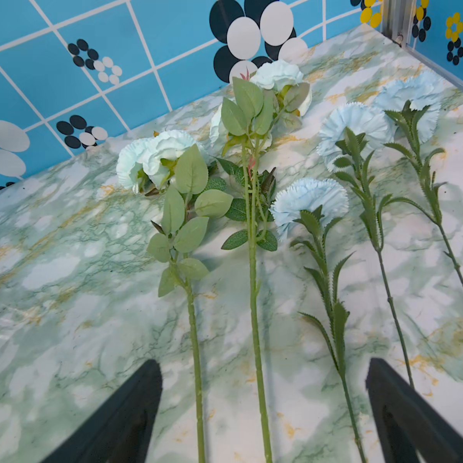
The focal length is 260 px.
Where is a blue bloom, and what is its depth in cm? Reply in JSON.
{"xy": [310, 193], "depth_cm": 21.9}
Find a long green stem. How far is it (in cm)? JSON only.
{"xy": [449, 253], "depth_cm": 21.7}
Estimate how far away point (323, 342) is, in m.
0.207
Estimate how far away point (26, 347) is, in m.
0.284
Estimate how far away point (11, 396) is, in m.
0.257
